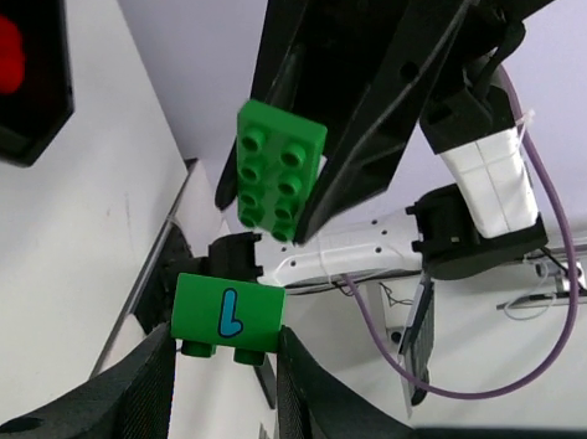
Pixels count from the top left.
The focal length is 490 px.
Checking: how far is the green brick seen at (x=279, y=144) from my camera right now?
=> approx. 16.8cm
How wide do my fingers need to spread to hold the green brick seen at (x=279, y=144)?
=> approx. 2.9cm
